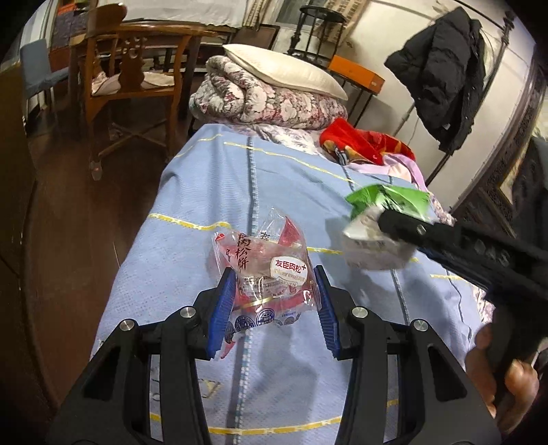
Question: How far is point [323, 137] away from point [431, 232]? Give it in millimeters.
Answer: 900 mm.

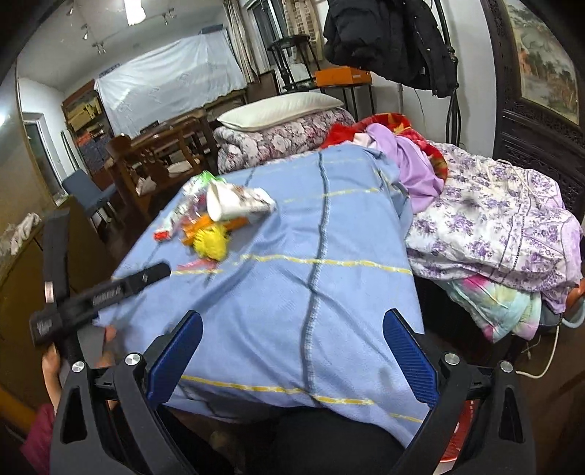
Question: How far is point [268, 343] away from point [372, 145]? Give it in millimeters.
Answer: 594 mm.

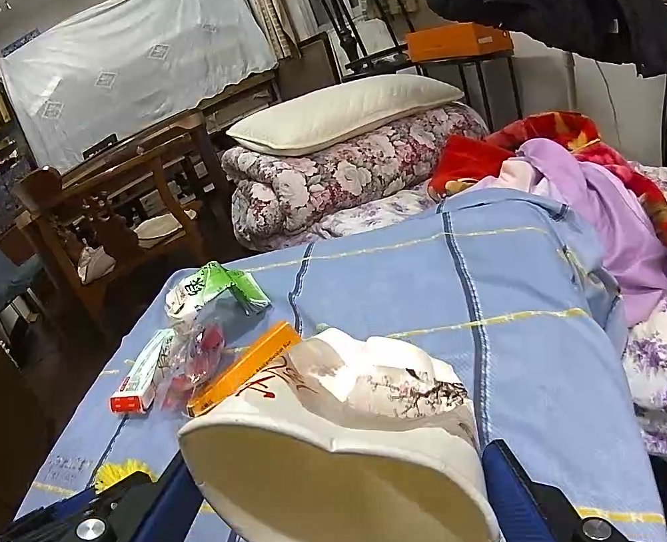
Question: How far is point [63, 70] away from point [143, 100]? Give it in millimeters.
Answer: 718 mm.

